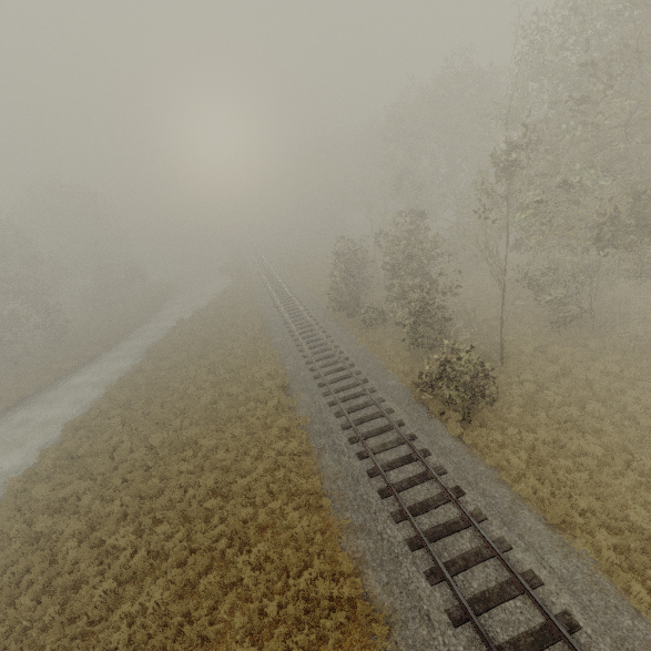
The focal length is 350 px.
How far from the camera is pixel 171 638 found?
31.3ft

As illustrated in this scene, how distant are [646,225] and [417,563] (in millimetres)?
13647

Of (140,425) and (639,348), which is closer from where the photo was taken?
(639,348)

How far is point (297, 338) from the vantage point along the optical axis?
83.9 ft

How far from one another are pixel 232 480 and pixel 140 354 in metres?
21.7

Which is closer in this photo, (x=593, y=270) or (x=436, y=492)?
(x=436, y=492)

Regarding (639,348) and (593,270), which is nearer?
(639,348)

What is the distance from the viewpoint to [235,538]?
1165 centimetres

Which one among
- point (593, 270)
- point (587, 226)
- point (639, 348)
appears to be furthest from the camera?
point (593, 270)

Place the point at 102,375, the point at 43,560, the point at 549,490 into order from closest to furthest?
the point at 549,490 → the point at 43,560 → the point at 102,375

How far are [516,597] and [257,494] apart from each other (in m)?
8.81

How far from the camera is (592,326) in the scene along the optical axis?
1946 centimetres

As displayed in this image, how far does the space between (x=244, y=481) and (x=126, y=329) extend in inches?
1236

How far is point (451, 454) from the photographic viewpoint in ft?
43.6

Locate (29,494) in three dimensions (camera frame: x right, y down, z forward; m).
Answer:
(-14.03, 7.99, 16.31)

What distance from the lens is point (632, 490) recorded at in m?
11.3

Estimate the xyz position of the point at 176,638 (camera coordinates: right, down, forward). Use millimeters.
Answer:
(-3992, 8386, 9260)

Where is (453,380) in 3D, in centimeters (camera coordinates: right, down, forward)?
(556, 245, 1564)

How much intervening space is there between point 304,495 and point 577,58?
21.4 meters

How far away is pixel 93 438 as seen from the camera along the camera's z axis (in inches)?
785
